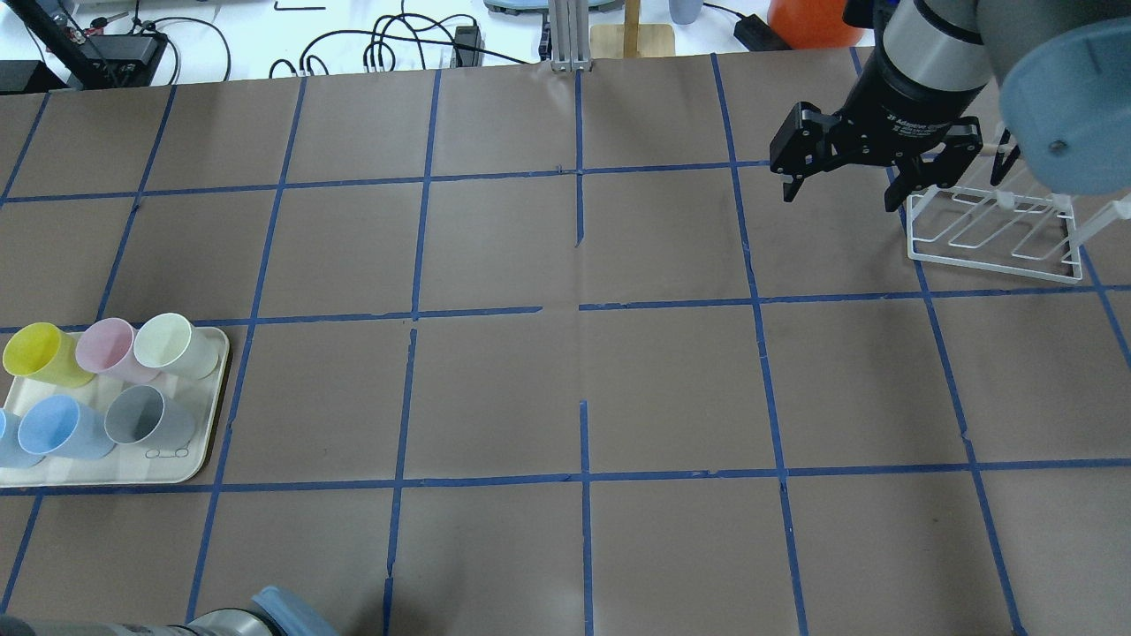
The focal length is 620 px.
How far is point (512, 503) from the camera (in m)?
0.774
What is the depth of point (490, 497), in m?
0.781
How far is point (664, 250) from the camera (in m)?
0.913
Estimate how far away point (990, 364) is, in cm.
81.7
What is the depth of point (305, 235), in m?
0.960
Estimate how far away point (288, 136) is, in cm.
104.4
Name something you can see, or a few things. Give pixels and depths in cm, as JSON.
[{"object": "wooden stand base", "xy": [633, 39], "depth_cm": 114.4}, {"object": "aluminium frame post", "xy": [569, 19], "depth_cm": 97.1}, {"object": "black power adapter", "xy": [756, 35], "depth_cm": 115.4}, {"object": "black cable bundle", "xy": [462, 37], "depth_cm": 121.5}, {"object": "white wire cup rack", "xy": [1043, 237], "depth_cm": 88.7}]
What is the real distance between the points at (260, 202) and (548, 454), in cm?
62.4
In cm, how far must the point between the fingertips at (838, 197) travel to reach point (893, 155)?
9.1
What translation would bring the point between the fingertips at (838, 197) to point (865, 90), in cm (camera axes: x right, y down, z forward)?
-3.9, -4.9, -13.3
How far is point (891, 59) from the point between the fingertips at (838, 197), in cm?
17.9
